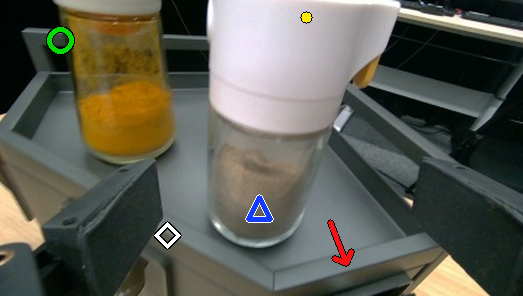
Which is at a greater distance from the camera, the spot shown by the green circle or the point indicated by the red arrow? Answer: spot shown by the green circle
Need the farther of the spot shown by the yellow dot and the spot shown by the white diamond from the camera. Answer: spot shown by the white diamond
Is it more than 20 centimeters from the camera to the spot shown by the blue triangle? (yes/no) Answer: No
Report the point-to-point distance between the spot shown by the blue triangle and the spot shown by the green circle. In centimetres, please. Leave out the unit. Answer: 22
